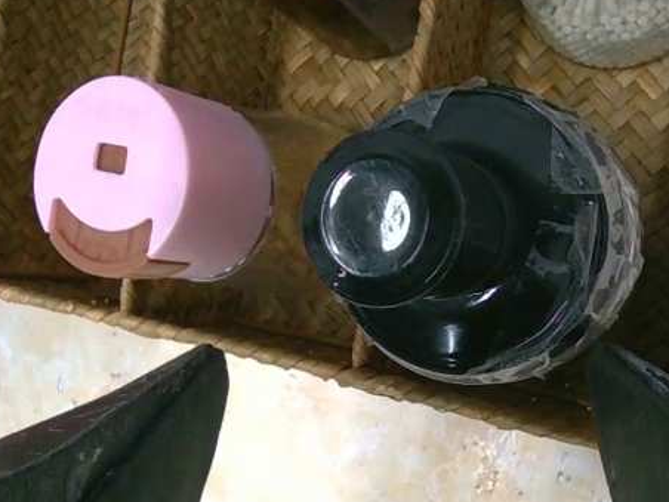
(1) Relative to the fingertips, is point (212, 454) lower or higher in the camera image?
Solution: lower
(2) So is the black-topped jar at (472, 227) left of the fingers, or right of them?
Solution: right
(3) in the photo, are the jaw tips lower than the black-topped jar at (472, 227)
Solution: yes
